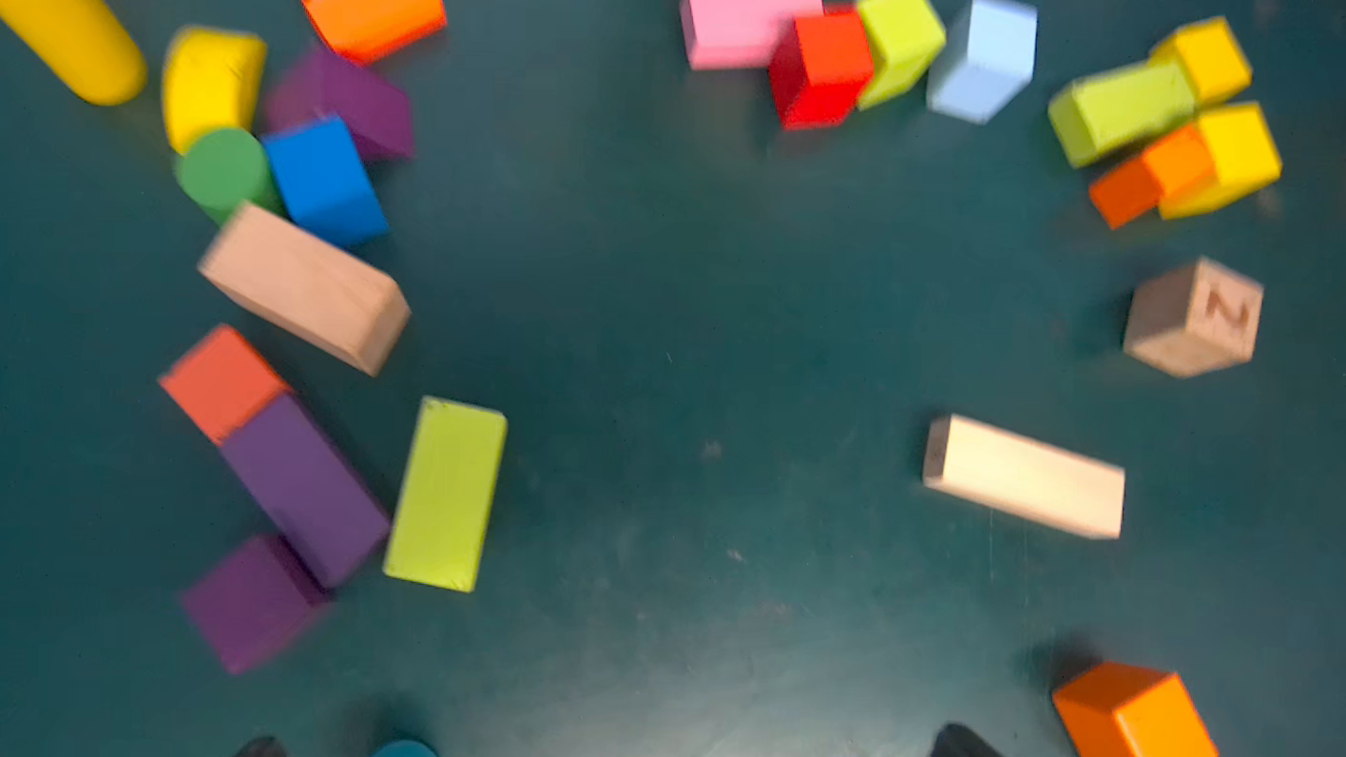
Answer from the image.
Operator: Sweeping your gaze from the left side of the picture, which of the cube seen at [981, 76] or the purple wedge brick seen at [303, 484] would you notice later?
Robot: the cube
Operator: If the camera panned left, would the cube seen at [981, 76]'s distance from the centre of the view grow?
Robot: yes
